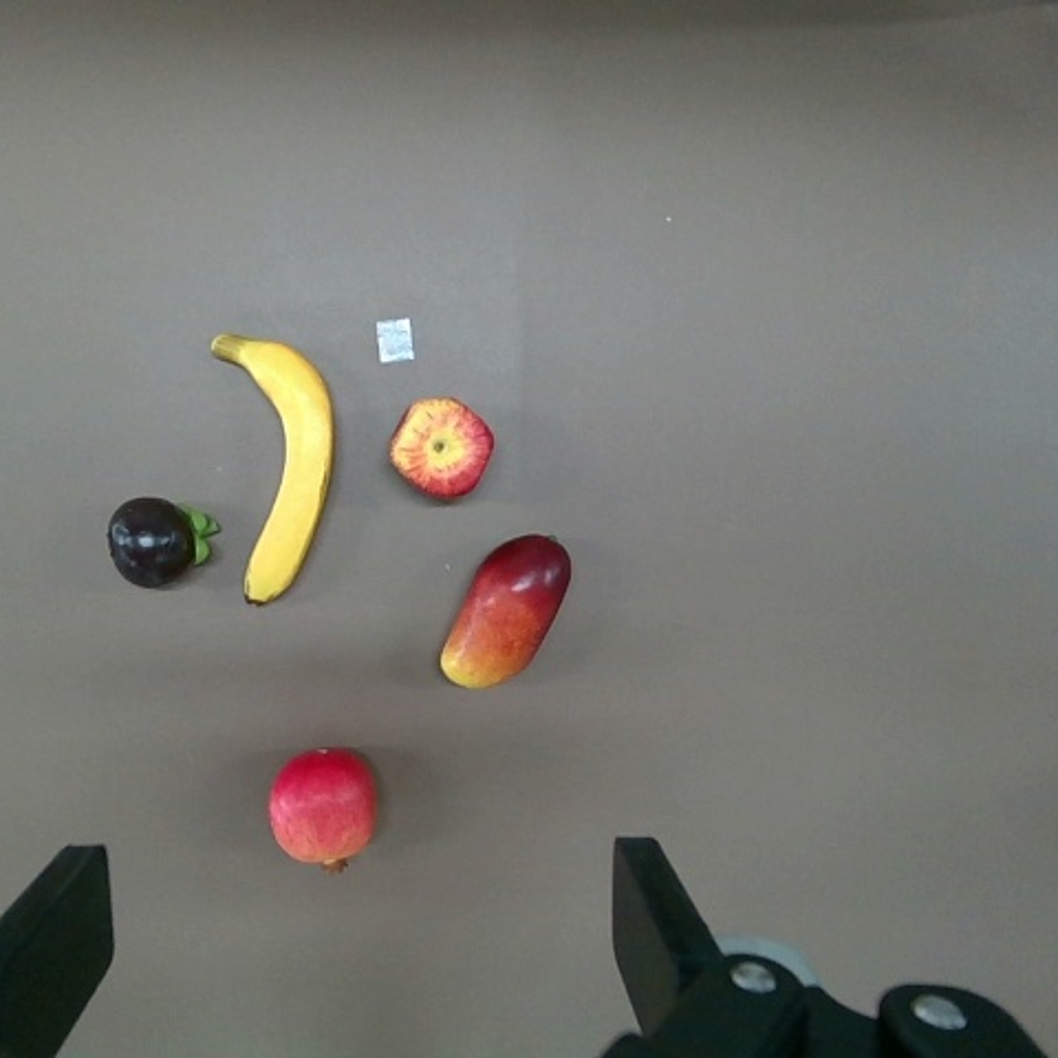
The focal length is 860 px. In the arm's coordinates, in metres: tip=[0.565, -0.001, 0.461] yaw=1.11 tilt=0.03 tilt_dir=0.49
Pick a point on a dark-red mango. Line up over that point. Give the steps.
Dark-red mango: pixel (503, 611)
Where the gripper would land: (392, 556)
Offset right in the picture ≈ 0.075 m
Offset up in the picture ≈ -0.033 m
Picture right, in the arm's axes = (cos(yaw), sin(yaw)) = (cos(1.11), sin(1.11)) = (0.445, 0.896)
Picture up, in the arm's axes = (-sin(yaw), cos(yaw)) = (-0.896, 0.445)
Move = offset right × picture right + offset up × picture up = 0.075 × (0.445, 0.896) + (-0.033) × (-0.896, 0.445) = (0.063, 0.053) m
New position = tip + move = (0.565, -0.001) + (0.063, 0.053) = (0.628, 0.052) m
Length of the move = √(0.063² + 0.053²) = 0.082 m
Lined up before the move (within 0.02 m)? 0.082 ≥ 0.02, so no
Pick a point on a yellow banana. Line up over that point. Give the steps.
Yellow banana: pixel (294, 468)
Where the gripper would land: (392, 556)
Offset right in the picture ≈ -0.066 m
Offset up in the picture ≈ 0.066 m
Picture right, in the arm's axes = (cos(yaw), sin(yaw)) = (cos(1.11), sin(1.11)) = (0.445, 0.896)
Picture up, in the arm's axes = (-sin(yaw), cos(yaw)) = (-0.896, 0.445)
Move = offset right × picture right + offset up × picture up = -0.066 × (0.445, 0.896) + 0.066 × (-0.896, 0.445) = (-0.089, -0.030) m
New position = tip + move = (0.565, -0.001) + (-0.089, -0.030) = (0.476, -0.031) m
Length of the move = √((-0.089)² + (-0.030)²) = 0.094 m
Lined up before the move (within 0.02 m)? 0.094 ≥ 0.02, so no
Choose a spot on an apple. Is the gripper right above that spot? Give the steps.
Apple: pixel (441, 448)
Where the gripper would land: (392, 556)
Offset right in the picture ≈ 0.035 m
Offset up in the picture ≈ 0.078 m
Picture right, in the arm's axes = (cos(yaw), sin(yaw)) = (cos(1.11), sin(1.11)) = (0.445, 0.896)
Picture up, in the arm's axes = (-sin(yaw), cos(yaw)) = (-0.896, 0.445)
Move = offset right × picture right + offset up × picture up = 0.035 × (0.445, 0.896) + 0.078 × (-0.896, 0.445) = (-0.054, 0.066) m
New position = tip + move = (0.565, -0.001) + (-0.054, 0.066) = (0.511, 0.065) m
Length of the move = √((-0.054)² + 0.066²) = 0.085 m
Lined up (within 0.02 m)? 0.085 ≥ 0.02, so no
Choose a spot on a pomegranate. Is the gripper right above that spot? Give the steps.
Pomegranate: pixel (322, 805)
Where the gripper would land: (392, 556)
Offset right in the picture ≈ -0.052 m
Offset up in the picture ≈ -0.163 m
Picture right, in the arm's axes = (cos(yaw), sin(yaw)) = (cos(1.11), sin(1.11)) = (0.445, 0.896)
Picture up, in the arm's axes = (-sin(yaw), cos(yaw)) = (-0.896, 0.445)
Move = offset right × picture right + offset up × picture up = -0.052 × (0.445, 0.896) + (-0.163) × (-0.896, 0.445) = (0.123, -0.119) m
New position = tip + move = (0.565, -0.001) + (0.123, -0.119) = (0.688, -0.120) m
Length of the move = √(0.123² + (-0.119)²) = 0.171 m
Lined up (within 0.02 m)? 0.171 ≥ 0.02, so no
